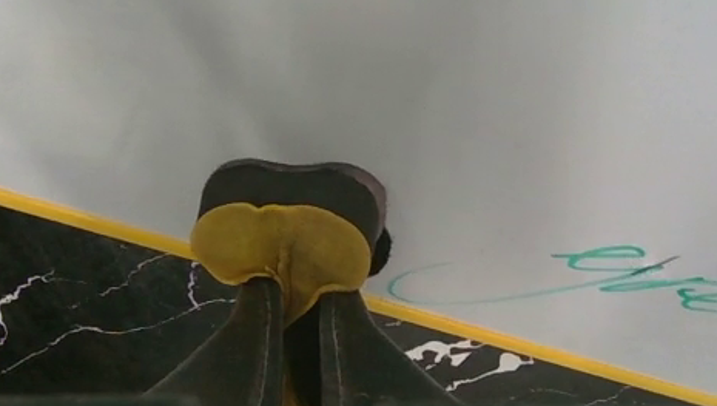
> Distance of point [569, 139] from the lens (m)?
0.180 meters
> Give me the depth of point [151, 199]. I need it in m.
0.188 meters
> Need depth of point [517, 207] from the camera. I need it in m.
0.188 meters
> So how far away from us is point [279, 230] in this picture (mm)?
124 millimeters
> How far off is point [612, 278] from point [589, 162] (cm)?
3.7 centimeters
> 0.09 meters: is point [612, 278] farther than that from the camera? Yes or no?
yes
